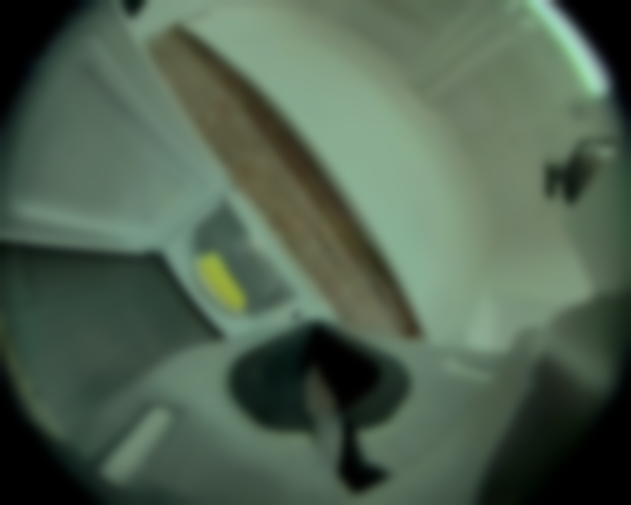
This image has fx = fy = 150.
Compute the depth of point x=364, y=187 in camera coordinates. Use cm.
71.6
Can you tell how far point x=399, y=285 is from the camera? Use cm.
82.9
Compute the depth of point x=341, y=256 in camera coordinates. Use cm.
84.3
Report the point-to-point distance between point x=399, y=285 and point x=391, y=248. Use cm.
25.1
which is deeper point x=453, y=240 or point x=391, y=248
point x=453, y=240
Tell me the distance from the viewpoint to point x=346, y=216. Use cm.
83.6
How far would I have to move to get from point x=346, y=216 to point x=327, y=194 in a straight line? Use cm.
16.4
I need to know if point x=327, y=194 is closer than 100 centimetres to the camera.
yes
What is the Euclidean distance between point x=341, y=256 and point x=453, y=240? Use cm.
91.3
